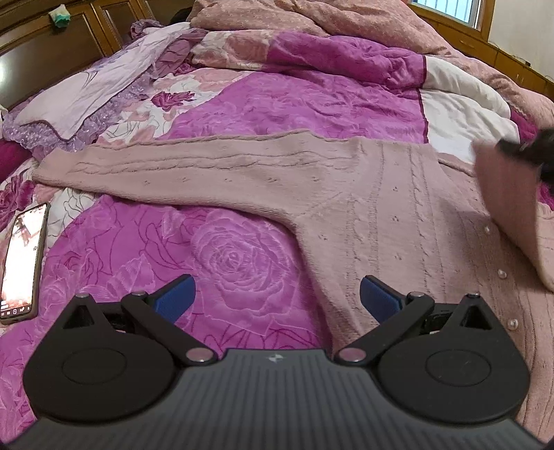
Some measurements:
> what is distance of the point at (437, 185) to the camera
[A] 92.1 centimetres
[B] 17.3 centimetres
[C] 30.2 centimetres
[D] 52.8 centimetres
[C] 30.2 centimetres
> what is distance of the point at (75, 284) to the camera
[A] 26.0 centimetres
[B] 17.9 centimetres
[B] 17.9 centimetres
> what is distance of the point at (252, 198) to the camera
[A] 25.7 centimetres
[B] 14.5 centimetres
[A] 25.7 centimetres
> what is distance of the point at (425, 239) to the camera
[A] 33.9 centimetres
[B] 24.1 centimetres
[B] 24.1 centimetres
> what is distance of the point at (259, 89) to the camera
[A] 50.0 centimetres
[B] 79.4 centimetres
[A] 50.0 centimetres
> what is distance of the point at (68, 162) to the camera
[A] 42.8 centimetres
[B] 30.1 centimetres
[B] 30.1 centimetres
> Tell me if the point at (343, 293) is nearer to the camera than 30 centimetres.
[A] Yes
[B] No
[A] Yes
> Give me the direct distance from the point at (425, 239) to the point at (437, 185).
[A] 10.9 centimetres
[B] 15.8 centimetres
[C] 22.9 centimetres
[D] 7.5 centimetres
[A] 10.9 centimetres
